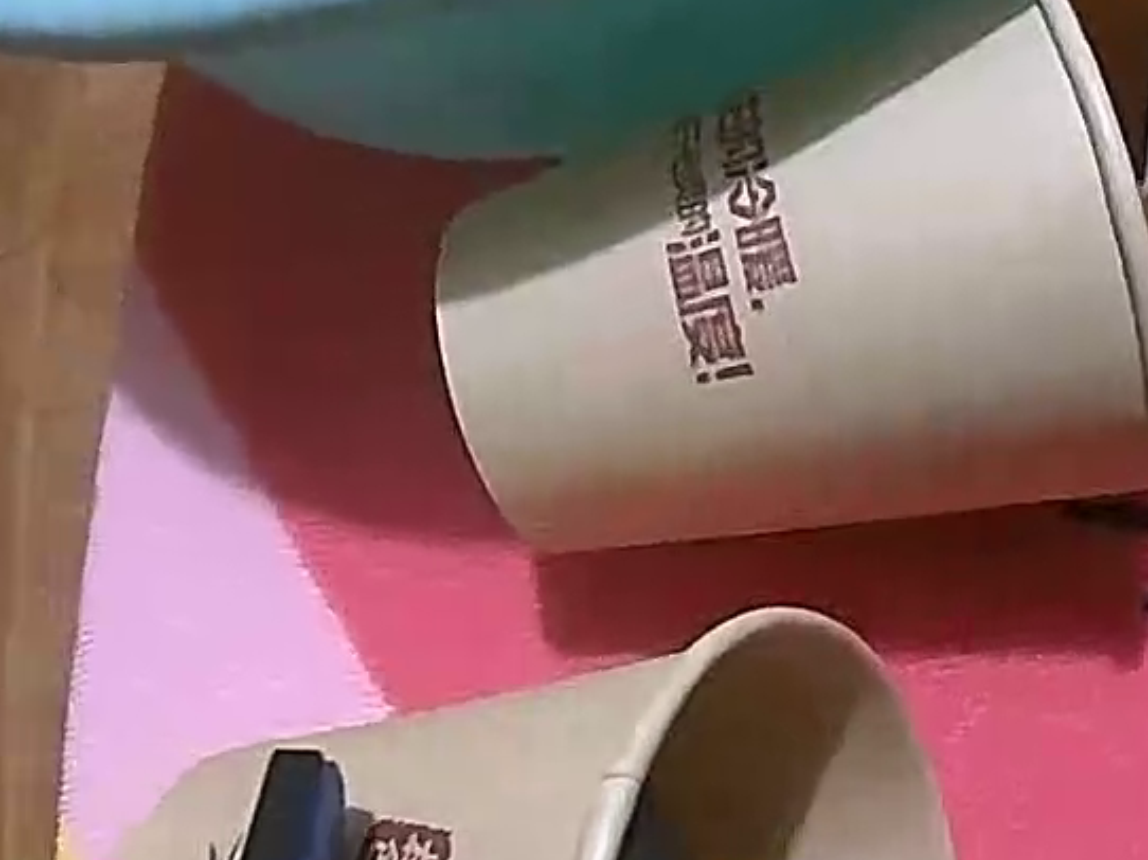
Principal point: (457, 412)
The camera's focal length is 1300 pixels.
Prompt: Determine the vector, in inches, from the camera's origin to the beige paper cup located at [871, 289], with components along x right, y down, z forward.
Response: [2.0, -0.8, 5.7]

